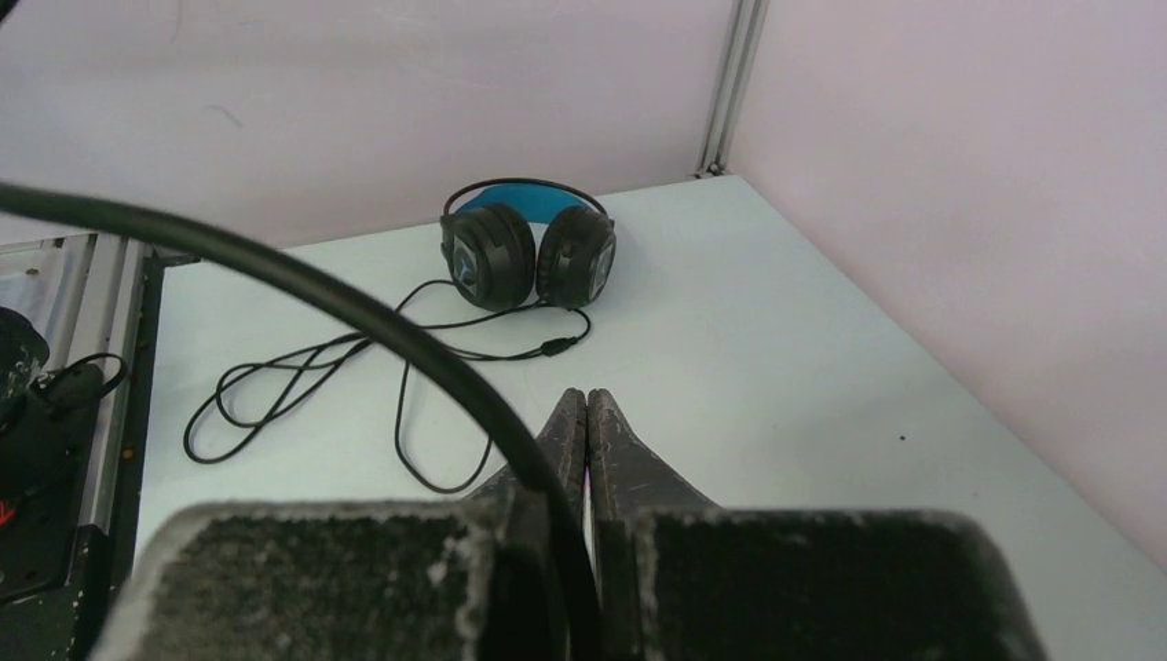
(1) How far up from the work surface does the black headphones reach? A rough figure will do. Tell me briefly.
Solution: I'd say 10 centimeters.
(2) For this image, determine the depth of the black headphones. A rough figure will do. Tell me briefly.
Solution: Roughly 52 centimeters.
